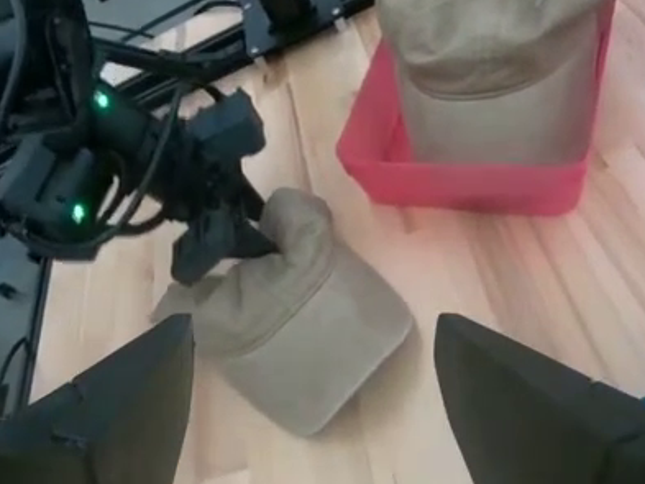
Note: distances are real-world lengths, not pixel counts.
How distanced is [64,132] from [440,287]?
0.292 m

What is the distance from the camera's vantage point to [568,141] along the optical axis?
42.0 centimetres

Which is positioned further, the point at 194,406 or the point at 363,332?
the point at 194,406

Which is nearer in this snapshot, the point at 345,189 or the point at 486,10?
the point at 486,10

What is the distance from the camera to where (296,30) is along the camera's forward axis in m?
0.655

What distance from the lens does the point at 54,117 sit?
1.029 feet

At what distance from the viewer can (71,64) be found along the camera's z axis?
30.7 centimetres

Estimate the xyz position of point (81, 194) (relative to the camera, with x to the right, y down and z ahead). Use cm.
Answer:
(-15.1, -3.0, 31.8)

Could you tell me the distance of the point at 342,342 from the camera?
1.243ft

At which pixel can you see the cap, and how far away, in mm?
(289, 299), 402 mm

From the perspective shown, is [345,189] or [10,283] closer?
[345,189]

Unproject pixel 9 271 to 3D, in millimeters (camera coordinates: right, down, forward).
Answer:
(-1287, 122, 2056)

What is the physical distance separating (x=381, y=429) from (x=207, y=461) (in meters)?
0.142

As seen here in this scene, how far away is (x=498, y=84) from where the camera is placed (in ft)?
1.371

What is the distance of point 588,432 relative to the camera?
0.067 meters

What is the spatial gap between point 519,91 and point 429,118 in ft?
0.237

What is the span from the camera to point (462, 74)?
1.386 feet

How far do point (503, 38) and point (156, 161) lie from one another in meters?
0.268
